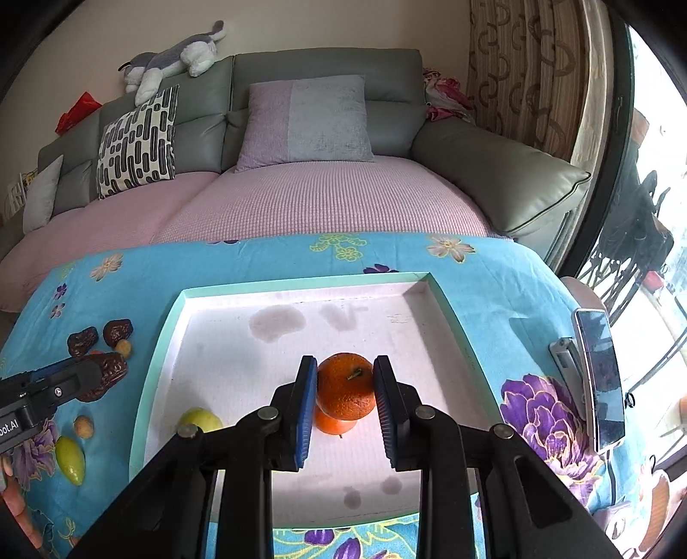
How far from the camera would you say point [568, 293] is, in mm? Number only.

303

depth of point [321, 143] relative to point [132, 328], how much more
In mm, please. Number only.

389

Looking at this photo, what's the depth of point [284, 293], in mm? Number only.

281

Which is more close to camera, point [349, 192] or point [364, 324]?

point [364, 324]

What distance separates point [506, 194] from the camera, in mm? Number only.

438

